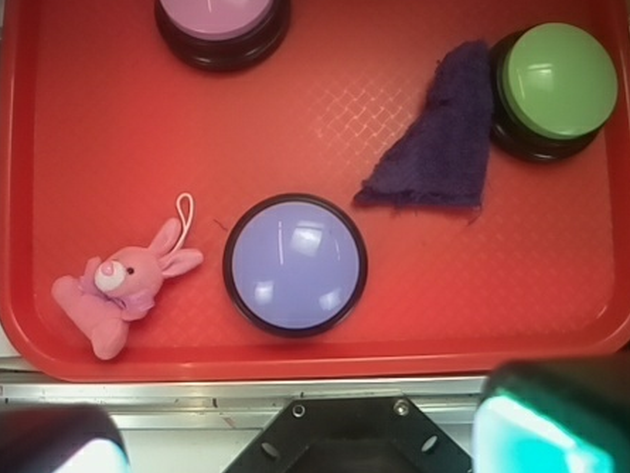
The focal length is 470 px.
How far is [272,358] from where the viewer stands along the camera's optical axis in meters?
0.27

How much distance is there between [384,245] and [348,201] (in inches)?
1.39

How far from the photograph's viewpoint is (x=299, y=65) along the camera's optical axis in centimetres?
30.7

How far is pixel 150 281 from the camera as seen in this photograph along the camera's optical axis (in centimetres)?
26.5

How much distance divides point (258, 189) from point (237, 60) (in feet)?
0.27

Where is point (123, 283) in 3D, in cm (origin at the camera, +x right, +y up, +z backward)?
(-10.6, -2.6, -25.5)

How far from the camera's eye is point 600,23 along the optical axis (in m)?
0.32

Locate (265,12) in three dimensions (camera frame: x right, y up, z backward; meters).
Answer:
(-0.030, 0.135, -0.284)

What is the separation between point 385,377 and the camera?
0.28 metres

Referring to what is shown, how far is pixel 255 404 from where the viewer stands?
274mm

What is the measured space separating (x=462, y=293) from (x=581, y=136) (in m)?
0.12

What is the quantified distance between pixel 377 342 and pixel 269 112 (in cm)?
16.0

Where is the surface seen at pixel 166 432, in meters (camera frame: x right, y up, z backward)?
(-0.090, -0.118, -0.271)

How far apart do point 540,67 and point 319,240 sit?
17.3 centimetres

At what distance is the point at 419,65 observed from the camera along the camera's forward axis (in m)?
0.31

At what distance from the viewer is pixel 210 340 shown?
282 millimetres

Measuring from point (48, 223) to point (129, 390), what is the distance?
11.6 centimetres

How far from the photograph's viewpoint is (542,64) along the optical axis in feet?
0.94
